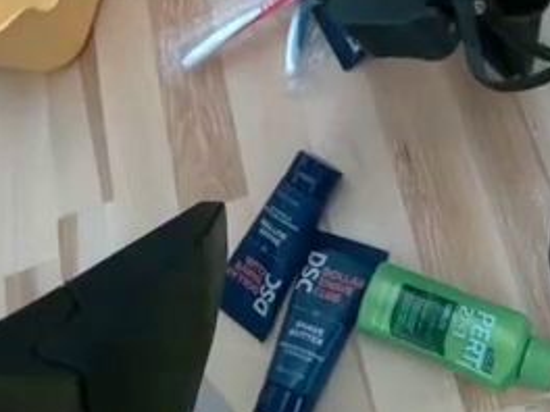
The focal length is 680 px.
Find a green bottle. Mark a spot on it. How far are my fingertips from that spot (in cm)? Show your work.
Where the fingertips would meet: pixel (392, 233), depth ~ 10.9 cm
Green bottle: pixel (442, 323), depth ~ 32.3 cm
Forward = object depth - fingertip depth = 32.3 - 10.9 = 21.4 cm
Right of the fingertips ~ 4.5 cm
Down from the fingertips ~ 8.0 cm
Total distance = sqrt(forward**2 + right**2 + down**2) = sqrt(21.4**2 + 4.5**2 + 8.0**2) = 23.3 cm
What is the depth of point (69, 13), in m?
0.448
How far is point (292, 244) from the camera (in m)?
0.366
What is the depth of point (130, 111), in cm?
44.9
